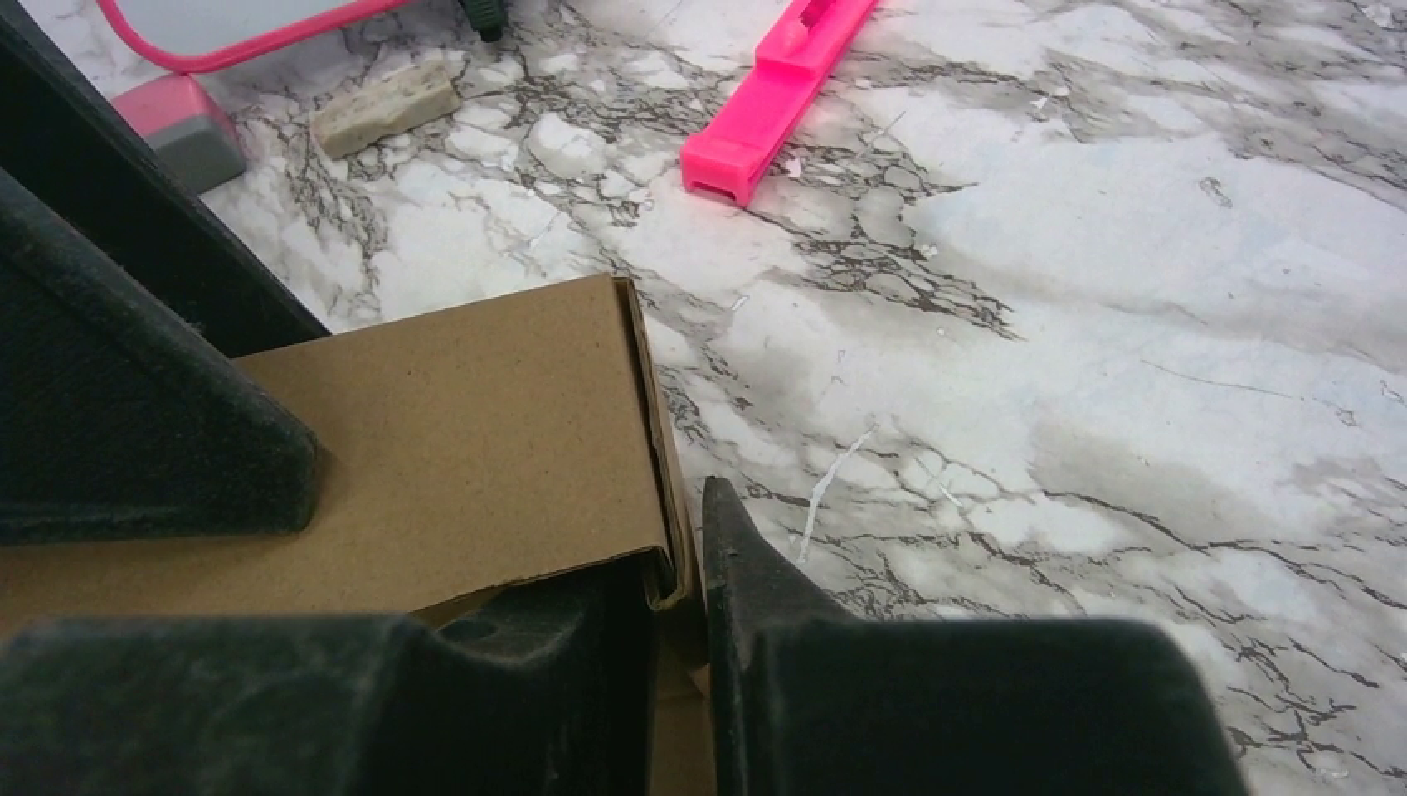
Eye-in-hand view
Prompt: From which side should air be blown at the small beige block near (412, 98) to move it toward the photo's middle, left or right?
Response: left

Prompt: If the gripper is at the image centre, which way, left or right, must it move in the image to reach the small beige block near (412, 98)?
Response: left

